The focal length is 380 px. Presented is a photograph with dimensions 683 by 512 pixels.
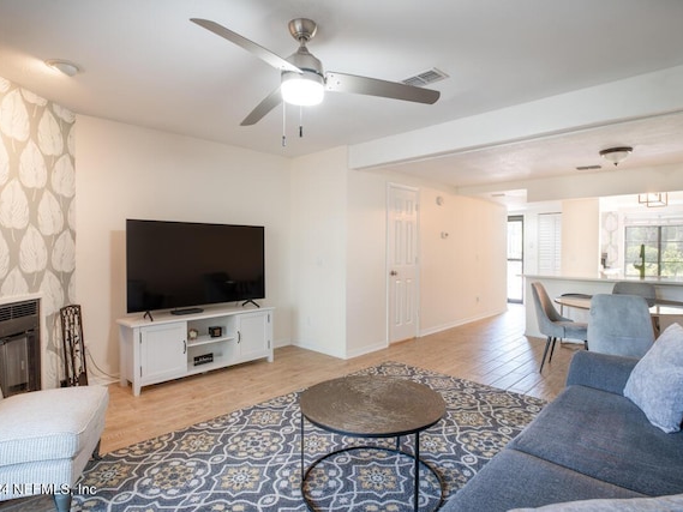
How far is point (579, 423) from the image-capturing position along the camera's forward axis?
1781 mm

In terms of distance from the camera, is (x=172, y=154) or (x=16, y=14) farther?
(x=172, y=154)

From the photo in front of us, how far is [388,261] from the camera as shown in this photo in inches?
202

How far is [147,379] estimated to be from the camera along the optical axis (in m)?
3.48

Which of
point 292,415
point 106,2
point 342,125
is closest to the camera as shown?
point 106,2

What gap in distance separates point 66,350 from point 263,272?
77.2 inches

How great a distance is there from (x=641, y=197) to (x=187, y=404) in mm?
7416

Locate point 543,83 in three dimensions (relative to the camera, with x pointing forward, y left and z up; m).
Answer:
(2.78, -1.48, 1.27)

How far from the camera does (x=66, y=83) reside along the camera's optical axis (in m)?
2.86

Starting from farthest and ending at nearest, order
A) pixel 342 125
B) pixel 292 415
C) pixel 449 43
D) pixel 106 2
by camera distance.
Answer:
pixel 342 125, pixel 292 415, pixel 449 43, pixel 106 2

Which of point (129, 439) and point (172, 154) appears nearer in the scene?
point (129, 439)

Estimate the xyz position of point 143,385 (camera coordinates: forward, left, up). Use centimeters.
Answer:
(348, 178, -117)

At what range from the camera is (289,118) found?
359 cm

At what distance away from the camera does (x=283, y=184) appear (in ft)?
16.9

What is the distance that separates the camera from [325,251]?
189 inches

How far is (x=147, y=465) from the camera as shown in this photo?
2.30 meters

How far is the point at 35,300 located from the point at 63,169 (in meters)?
1.17

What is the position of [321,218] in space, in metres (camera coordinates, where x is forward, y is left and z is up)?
(4.87, 0.26, 0.47)

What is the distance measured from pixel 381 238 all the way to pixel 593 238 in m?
3.59

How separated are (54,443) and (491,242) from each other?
730 cm

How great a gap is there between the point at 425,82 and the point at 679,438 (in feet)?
8.25

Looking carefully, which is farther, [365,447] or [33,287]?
[33,287]

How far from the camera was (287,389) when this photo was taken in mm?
3586
